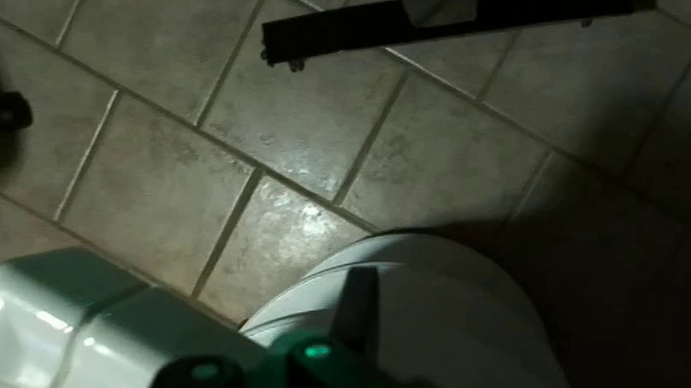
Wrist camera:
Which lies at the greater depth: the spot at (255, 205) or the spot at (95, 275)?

the spot at (255, 205)

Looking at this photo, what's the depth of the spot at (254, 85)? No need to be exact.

around 128 cm

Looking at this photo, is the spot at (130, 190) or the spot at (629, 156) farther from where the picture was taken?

the spot at (130, 190)

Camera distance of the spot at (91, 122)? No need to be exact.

around 136 cm

